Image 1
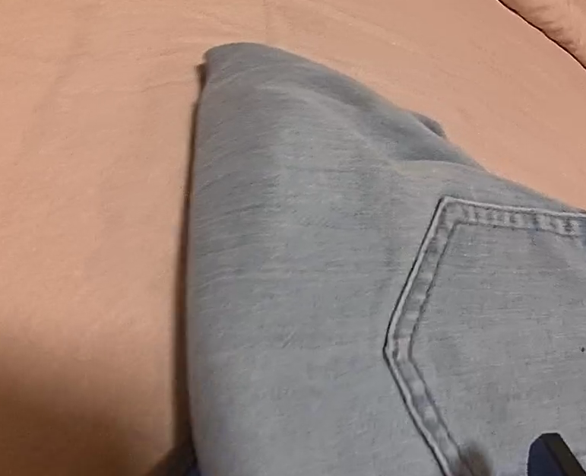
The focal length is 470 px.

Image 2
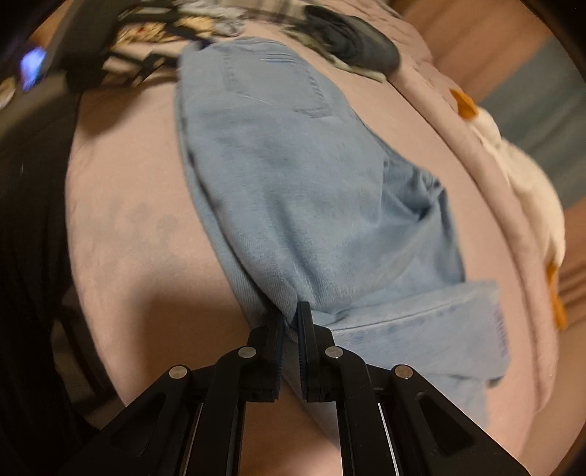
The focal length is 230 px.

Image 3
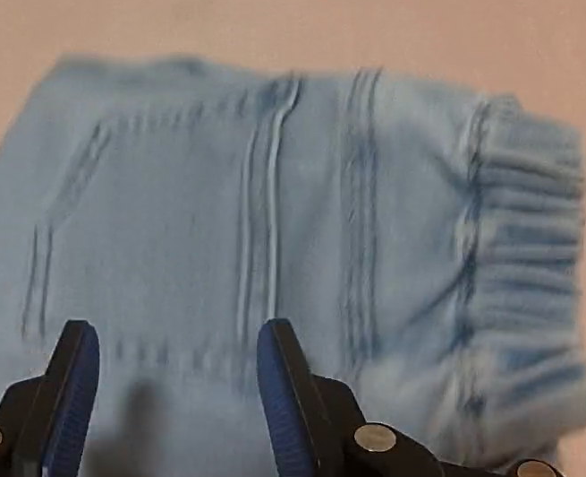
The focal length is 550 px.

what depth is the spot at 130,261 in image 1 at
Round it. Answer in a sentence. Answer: Seen from the camera, the spot at 130,261 in image 1 lies at a depth of 0.12 m.
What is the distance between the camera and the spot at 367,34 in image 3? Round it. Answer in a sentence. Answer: The spot at 367,34 in image 3 has a depth from the camera of 0.30 m.
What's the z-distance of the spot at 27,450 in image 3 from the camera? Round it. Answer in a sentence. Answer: In camera coordinates, the spot at 27,450 in image 3 has a depth of 0.07 m.
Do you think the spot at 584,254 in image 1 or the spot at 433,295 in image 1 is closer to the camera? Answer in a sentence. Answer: Comparing how far the spot at 584,254 in image 1 and the spot at 433,295 in image 1 are from the camera, the nearer is the spot at 433,295 in image 1.
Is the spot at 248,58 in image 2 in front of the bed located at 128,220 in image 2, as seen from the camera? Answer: No
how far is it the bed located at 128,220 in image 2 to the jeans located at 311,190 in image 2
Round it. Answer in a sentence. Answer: Measured in 3D, the distance from the bed located at 128,220 in image 2 to the jeans located at 311,190 in image 2 is 0.11 m.
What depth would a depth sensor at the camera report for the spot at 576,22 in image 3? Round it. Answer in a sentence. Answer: The spot at 576,22 in image 3 is at a depth of 0.29 m.
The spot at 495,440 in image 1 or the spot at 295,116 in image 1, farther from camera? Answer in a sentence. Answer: Of the spot at 495,440 in image 1 and the spot at 295,116 in image 1, the one farther from the camera is the spot at 295,116 in image 1.
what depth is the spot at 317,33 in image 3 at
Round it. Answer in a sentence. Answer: The spot at 317,33 in image 3 is at a depth of 0.31 m.
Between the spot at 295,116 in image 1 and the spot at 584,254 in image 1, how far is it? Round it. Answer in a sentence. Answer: The spot at 584,254 in image 1 and the spot at 295,116 in image 1 are 0.12 m apart.
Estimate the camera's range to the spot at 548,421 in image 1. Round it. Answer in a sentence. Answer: From where the picture was taken, the spot at 548,421 in image 1 is about 0.13 m away.
